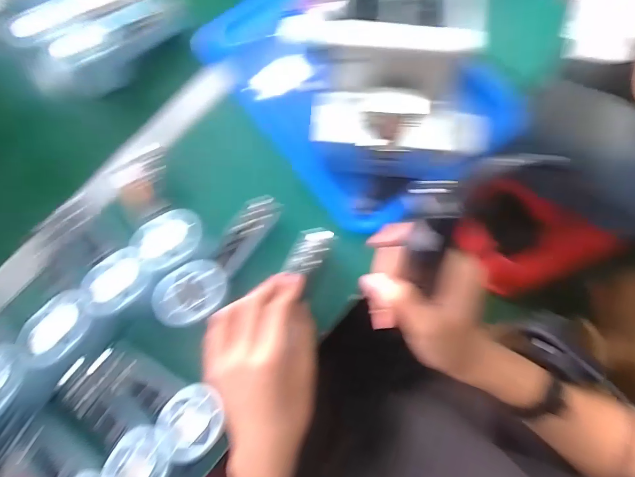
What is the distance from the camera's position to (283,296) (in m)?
0.342

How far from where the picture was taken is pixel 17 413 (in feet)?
1.152

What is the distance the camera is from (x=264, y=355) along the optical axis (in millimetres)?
302

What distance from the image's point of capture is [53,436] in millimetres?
350

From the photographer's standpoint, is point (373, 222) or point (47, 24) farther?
point (47, 24)

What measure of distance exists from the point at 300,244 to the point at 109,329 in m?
0.218

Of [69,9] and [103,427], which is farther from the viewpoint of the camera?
[69,9]

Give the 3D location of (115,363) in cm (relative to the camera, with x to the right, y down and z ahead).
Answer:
(-21.2, 13.1, 36.9)

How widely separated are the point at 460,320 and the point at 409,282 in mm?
53

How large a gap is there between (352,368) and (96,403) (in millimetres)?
302

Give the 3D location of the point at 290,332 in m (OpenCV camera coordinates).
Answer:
(-0.025, 0.085, 0.319)

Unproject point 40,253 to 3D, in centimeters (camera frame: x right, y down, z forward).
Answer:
(-33.0, 1.8, 42.0)

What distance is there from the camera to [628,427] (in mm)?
303

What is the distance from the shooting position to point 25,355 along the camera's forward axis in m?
0.350

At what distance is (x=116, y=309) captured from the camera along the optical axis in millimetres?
353

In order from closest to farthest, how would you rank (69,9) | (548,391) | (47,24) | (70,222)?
1. (548,391)
2. (70,222)
3. (47,24)
4. (69,9)

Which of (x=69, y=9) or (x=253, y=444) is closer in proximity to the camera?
(x=253, y=444)

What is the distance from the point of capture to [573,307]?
1031mm

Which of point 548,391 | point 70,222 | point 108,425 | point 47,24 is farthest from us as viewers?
point 47,24

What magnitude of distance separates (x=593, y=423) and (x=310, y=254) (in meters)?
0.296

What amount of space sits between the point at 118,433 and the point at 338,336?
0.270 m

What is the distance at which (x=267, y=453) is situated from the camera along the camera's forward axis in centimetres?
32.1

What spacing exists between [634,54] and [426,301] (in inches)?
16.12
